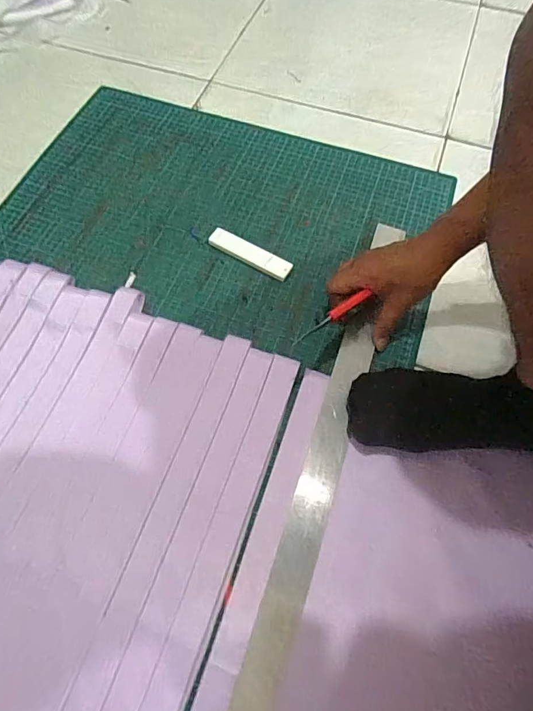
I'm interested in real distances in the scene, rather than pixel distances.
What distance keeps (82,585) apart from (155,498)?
9.9 cm

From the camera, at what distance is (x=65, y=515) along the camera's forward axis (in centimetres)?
40.4

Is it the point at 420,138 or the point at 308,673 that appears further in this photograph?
the point at 420,138

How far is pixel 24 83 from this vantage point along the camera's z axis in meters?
0.66

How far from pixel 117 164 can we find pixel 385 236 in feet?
1.33

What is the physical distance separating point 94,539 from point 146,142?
558 millimetres

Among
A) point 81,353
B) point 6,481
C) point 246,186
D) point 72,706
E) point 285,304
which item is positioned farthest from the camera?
point 246,186

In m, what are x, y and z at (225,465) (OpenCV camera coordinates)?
(-0.046, 0.114, 0.447)

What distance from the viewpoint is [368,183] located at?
0.62m

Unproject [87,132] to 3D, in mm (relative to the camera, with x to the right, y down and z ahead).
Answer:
(-282, -350, 622)

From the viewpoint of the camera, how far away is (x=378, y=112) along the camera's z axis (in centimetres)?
69.1

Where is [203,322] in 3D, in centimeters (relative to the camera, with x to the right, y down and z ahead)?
(-8.0, -4.4, 50.9)

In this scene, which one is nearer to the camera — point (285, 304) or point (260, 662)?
point (260, 662)

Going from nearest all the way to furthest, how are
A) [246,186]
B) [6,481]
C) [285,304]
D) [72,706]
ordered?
1. [72,706]
2. [6,481]
3. [285,304]
4. [246,186]

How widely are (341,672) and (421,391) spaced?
0.28 meters

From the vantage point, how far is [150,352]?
1.554 feet

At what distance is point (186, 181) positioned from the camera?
1.975ft

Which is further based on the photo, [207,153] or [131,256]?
[207,153]

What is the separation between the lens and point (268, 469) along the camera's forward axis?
17.76 inches

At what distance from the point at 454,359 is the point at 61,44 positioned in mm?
846

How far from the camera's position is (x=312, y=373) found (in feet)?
1.61

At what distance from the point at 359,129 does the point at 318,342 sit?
397 millimetres

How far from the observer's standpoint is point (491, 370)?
20.27 inches
